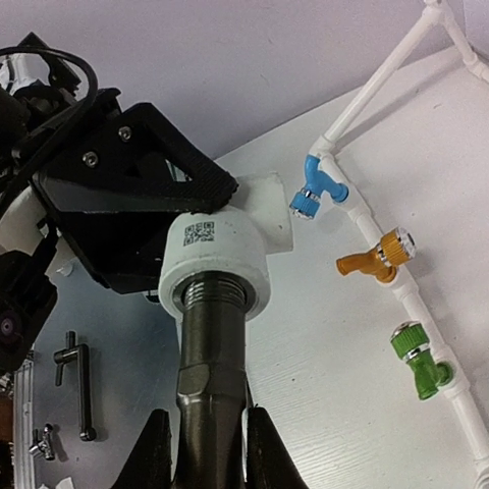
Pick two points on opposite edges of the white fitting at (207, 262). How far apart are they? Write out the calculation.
Actual size ≈ 3.5 cm
Edges: (163, 263), (265, 262)
Size in pixels = √((265 − 163)² + (263 − 262)²) = 102 px
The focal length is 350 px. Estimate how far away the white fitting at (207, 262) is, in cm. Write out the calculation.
Depth = focal length × actual size / size in pixels = 350 × 3.5 / 102 = 12.0 cm
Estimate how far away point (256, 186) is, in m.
0.13
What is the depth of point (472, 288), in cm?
38.6
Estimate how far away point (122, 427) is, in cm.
53.8
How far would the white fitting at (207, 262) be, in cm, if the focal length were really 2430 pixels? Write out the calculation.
Depth = focal length × actual size / size in pixels = 2430 × 3.5 / 102 = 83.4 cm
